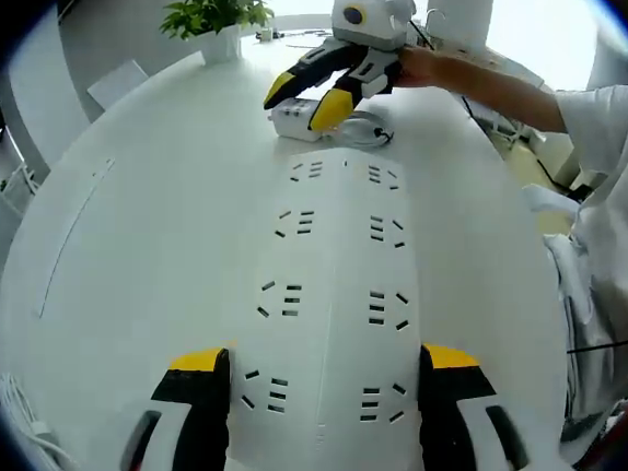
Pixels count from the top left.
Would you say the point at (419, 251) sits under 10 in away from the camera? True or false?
true
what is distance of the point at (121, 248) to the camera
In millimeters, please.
164 mm
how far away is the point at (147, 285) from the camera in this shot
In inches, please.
5.7 in
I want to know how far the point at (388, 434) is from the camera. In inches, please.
2.6 in
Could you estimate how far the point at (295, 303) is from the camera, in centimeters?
10.7 cm
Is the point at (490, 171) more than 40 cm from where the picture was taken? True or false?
false
